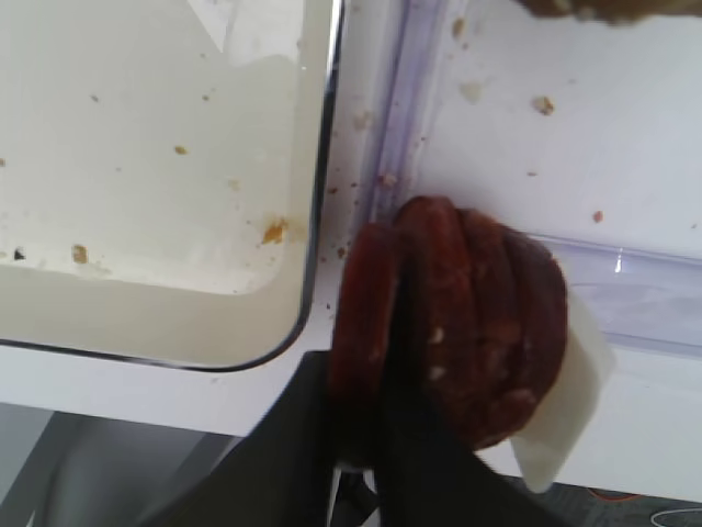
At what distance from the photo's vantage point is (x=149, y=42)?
0.134 metres

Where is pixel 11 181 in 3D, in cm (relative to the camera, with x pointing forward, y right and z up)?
(15.6, -9.9, 1.9)

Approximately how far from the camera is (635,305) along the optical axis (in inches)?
6.74

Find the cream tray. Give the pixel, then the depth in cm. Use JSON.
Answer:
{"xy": [132, 307], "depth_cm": 16.8}

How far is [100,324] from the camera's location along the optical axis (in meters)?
0.163

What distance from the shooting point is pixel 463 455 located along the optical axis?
0.078 meters

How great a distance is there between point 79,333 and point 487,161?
0.422 feet

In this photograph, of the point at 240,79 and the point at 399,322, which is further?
the point at 240,79

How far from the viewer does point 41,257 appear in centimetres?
16.9

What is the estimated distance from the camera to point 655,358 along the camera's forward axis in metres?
0.183

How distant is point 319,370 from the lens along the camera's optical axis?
0.106 m

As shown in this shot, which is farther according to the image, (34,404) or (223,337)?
(34,404)

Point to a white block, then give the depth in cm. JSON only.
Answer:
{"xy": [565, 395], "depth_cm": 11.4}

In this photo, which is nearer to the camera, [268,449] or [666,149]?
[268,449]

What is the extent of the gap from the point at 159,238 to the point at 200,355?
0.123ft

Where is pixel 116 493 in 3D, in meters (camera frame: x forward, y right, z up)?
(0.401, -0.176, -0.183)

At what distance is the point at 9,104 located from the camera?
0.472ft

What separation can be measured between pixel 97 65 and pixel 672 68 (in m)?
0.145

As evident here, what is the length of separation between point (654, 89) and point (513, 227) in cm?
5.0
